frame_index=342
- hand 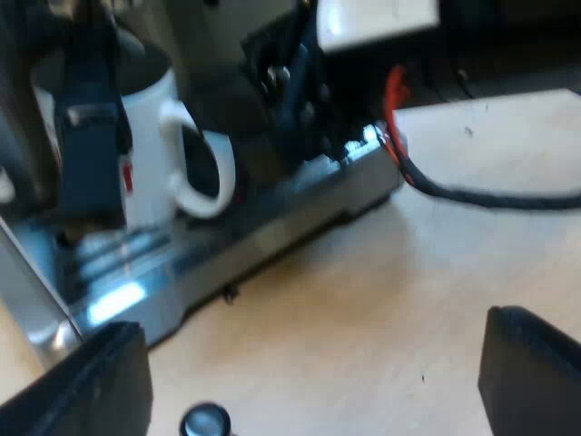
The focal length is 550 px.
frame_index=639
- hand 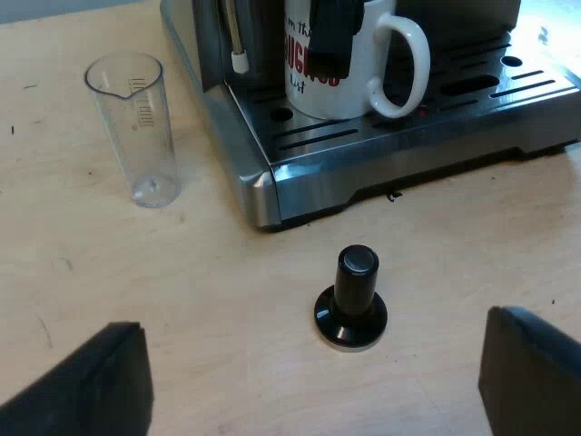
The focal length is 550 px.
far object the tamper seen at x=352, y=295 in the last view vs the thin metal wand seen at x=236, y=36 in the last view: The thin metal wand
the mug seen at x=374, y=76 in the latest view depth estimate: 41 centimetres
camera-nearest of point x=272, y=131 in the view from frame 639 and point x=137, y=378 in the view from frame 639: Point x=137, y=378 in the view from frame 639
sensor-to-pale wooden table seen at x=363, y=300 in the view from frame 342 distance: 40 centimetres
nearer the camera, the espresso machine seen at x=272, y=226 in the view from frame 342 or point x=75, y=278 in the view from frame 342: Point x=75, y=278 in the view from frame 342
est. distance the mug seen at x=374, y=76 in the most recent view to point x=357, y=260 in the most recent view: 16 centimetres
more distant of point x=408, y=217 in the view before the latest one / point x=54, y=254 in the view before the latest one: Point x=408, y=217 in the view before the latest one
